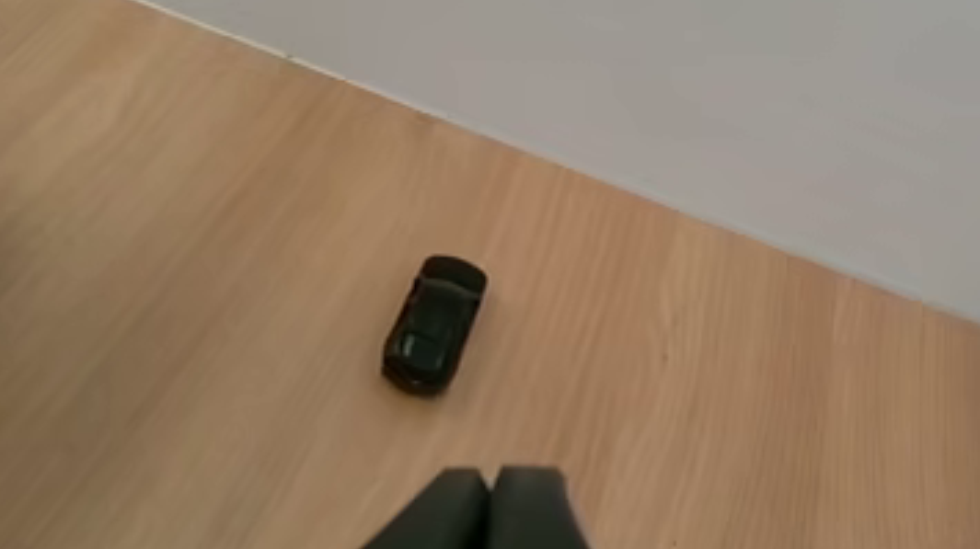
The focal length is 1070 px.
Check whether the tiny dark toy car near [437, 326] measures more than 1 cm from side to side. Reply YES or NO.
YES.
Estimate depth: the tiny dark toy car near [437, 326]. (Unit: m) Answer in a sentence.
Measured from the camera, the tiny dark toy car near [437, 326] is 0.402 m away.
